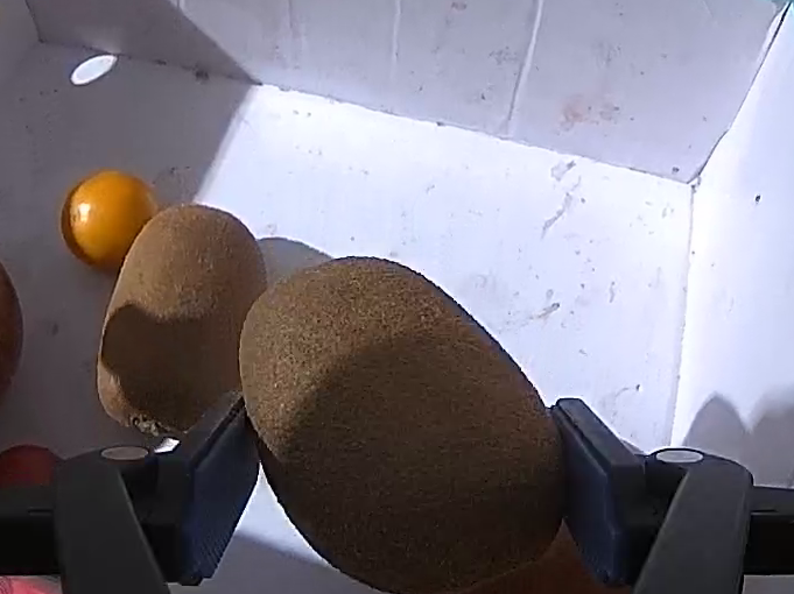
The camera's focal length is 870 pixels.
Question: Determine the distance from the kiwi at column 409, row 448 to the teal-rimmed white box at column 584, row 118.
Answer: 20.9 centimeters

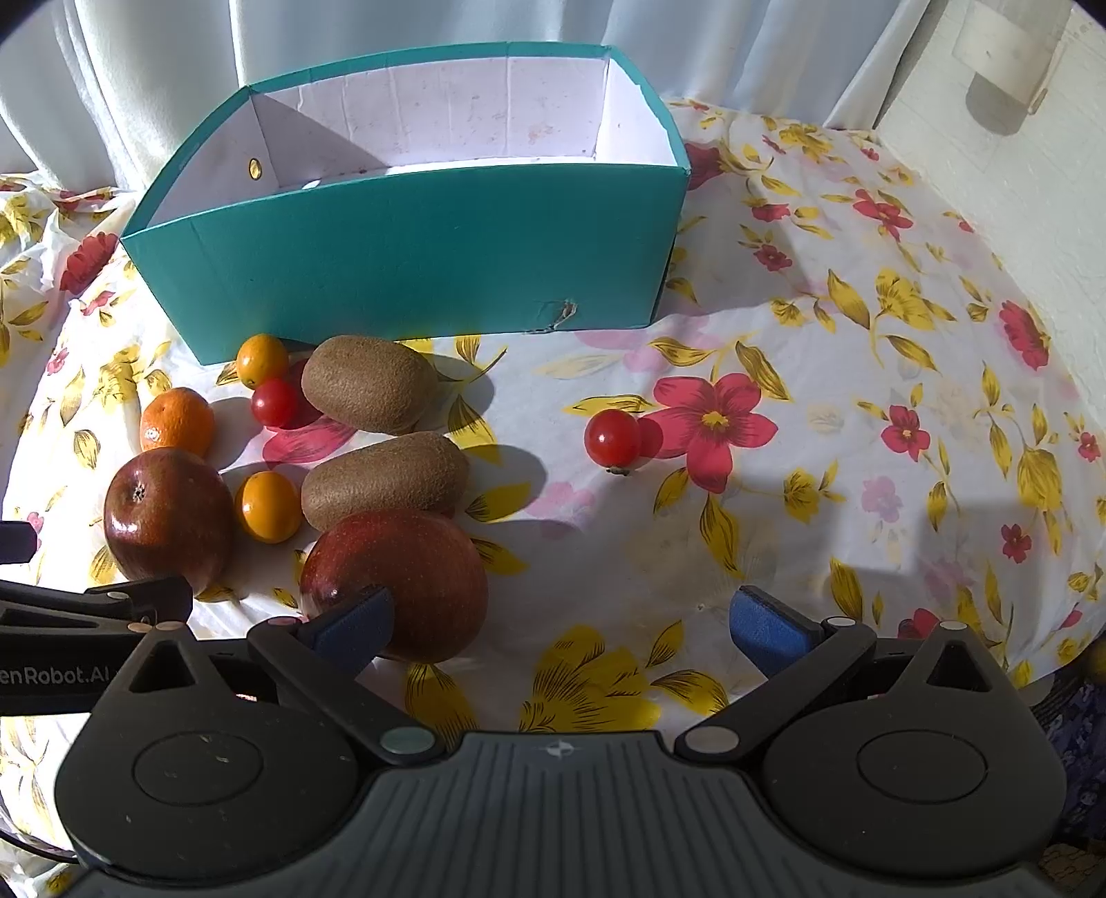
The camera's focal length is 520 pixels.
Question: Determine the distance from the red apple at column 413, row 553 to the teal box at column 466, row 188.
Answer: 14.5 centimeters

